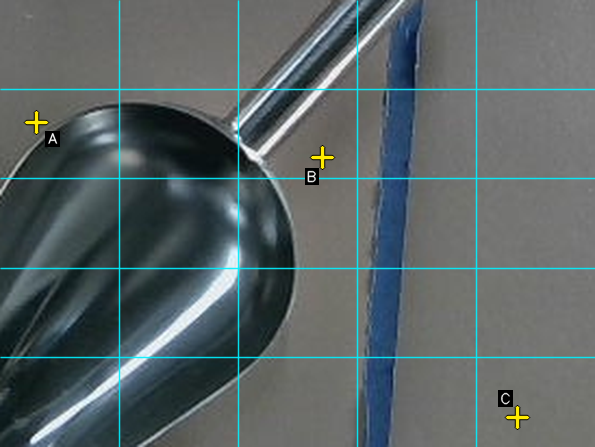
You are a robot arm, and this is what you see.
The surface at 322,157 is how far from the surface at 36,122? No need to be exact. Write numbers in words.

four inches

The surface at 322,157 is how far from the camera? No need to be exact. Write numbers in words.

fourteen inches

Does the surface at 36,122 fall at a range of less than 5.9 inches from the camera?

no

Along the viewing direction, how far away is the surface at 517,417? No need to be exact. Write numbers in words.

fourteen inches

